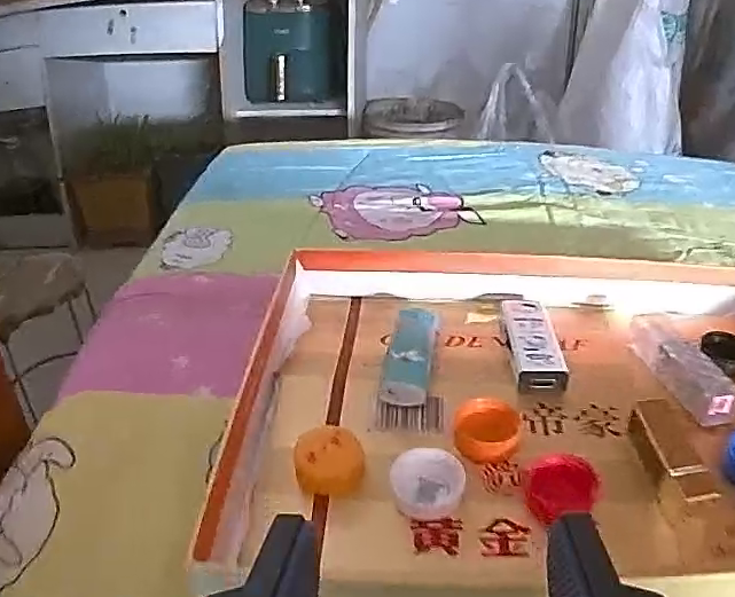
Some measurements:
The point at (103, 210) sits one hundred eighty-nine centimetres from the camera.
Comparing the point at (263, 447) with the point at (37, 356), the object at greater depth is the point at (37, 356).
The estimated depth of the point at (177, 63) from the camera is one hundred ninety-one centimetres.
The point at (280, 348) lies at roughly thirty-six centimetres from the camera.
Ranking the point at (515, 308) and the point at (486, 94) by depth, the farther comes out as the point at (486, 94).
